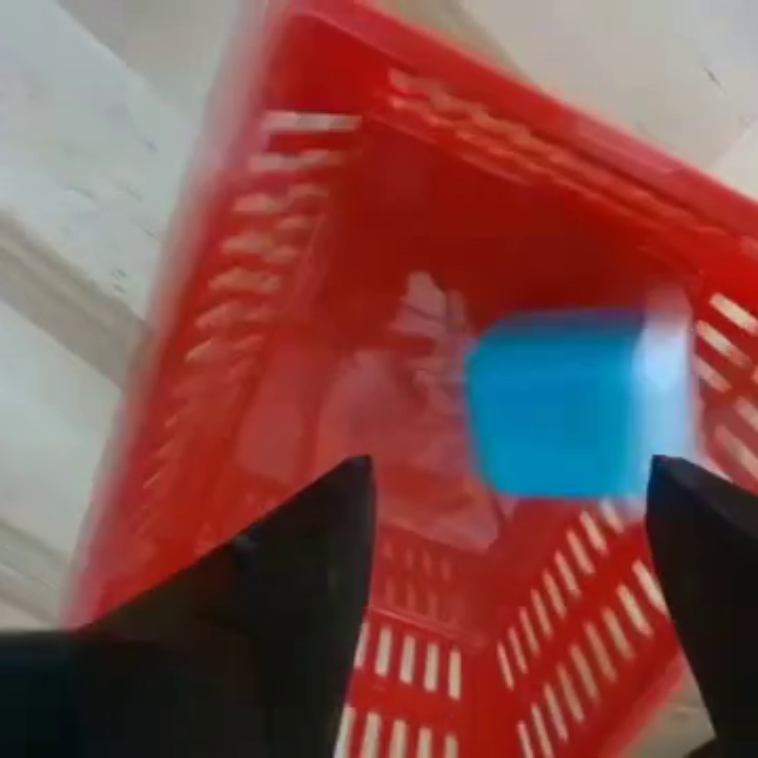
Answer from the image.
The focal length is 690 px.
teleop check: sideways distance from claw to the blue cube at (575,407)? (in millimetres)
Answer:
13 mm right
Distance the end effector must still advance to draw level with the blue cube at (575,407)? (in millimetres)
Answer:
30 mm
